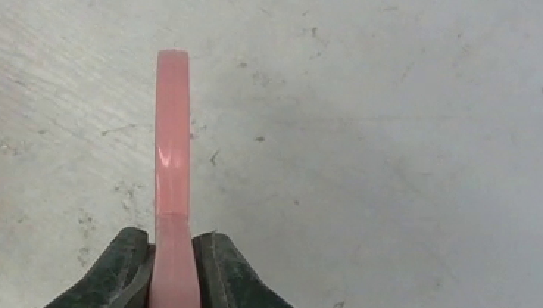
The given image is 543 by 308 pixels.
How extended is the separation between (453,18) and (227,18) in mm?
140

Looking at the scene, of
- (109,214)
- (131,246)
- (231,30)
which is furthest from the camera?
(231,30)

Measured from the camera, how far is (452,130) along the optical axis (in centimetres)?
40.2

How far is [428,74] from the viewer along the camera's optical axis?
404mm

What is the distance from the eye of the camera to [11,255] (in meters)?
0.348

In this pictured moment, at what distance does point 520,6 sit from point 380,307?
0.205 m

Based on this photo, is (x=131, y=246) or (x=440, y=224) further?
(x=440, y=224)

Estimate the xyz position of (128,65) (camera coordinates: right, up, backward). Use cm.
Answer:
(-8.5, 5.3, -37.4)

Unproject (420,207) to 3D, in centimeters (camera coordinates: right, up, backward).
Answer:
(8.6, -3.2, -39.3)

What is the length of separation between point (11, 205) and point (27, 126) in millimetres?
47

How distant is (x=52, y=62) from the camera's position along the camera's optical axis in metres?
0.365

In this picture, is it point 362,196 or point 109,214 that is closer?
point 109,214

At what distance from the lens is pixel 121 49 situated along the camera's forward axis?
37.4cm

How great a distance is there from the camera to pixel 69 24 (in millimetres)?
370

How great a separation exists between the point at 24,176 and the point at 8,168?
0.034 feet

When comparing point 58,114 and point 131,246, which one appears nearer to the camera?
point 131,246

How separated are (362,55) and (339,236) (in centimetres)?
11.0

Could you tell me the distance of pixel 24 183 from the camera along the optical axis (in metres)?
0.354

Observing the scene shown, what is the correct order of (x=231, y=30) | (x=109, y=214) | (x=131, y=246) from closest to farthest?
1. (x=131, y=246)
2. (x=109, y=214)
3. (x=231, y=30)

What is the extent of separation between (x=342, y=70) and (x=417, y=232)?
106 mm

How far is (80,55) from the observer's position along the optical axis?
1.209ft

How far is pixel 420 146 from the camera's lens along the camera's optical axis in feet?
1.304

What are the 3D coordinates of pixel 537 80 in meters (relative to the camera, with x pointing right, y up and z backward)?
(0.161, 0.045, -0.415)
